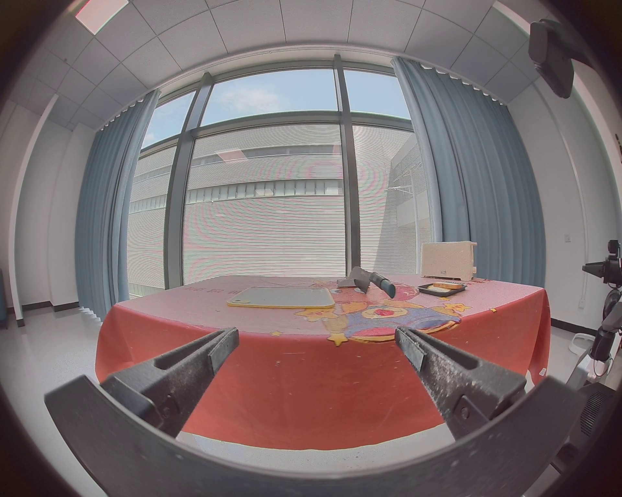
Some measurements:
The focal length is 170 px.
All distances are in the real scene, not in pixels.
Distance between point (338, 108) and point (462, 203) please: 123.7cm
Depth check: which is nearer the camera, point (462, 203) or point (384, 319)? point (384, 319)
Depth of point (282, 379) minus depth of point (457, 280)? -33.5cm
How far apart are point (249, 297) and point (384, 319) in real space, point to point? 32.7cm
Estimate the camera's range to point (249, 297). 42.0cm
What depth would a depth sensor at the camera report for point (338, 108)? 118.2cm
